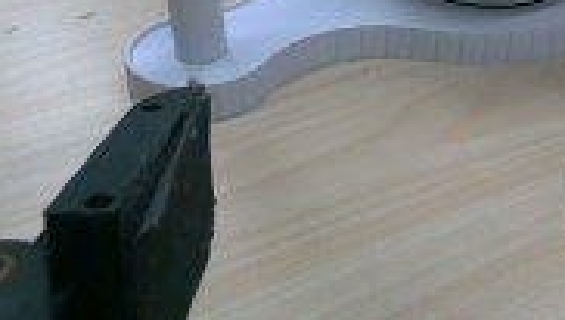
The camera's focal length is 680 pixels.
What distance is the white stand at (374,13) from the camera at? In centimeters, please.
27.8 centimeters
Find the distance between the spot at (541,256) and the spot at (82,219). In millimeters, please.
155 millimeters
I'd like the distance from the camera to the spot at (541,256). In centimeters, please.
19.1 centimeters
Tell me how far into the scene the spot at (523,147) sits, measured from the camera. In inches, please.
9.0 inches
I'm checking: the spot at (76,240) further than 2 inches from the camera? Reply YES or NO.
YES
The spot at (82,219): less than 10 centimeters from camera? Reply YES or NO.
YES
